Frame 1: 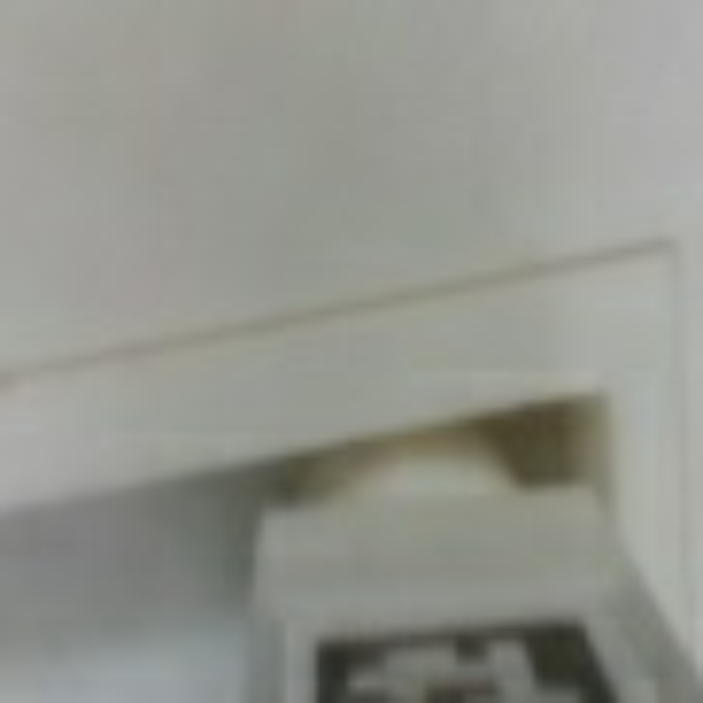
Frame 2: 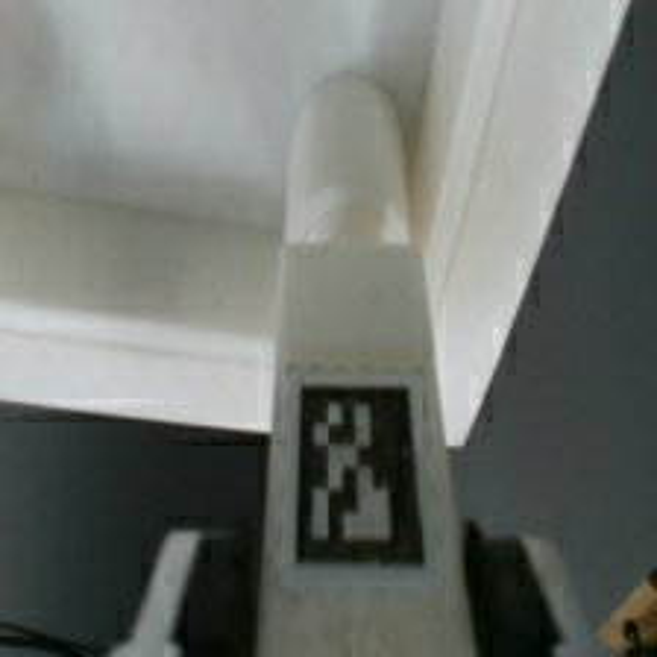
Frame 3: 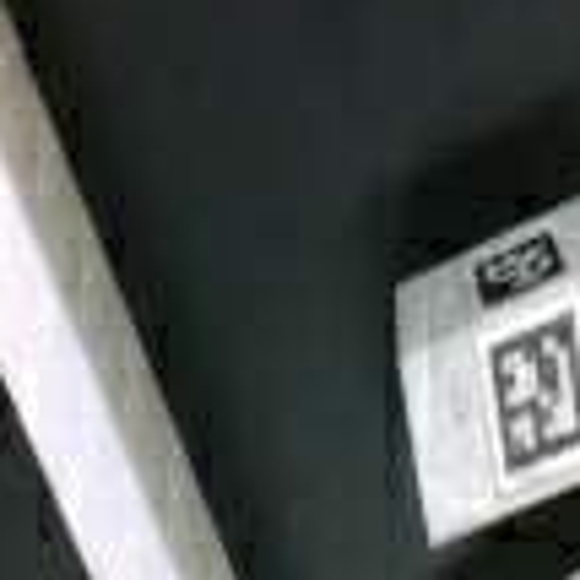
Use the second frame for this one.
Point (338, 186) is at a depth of 0.110 meters.
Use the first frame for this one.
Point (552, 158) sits 0.112 meters from the camera.
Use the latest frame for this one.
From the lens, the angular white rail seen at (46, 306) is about 0.211 meters away.
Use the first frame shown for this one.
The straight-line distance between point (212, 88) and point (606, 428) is 0.041 meters.
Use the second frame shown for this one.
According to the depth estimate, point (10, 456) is 0.217 meters from the camera.
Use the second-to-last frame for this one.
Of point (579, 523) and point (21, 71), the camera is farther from point (579, 523).
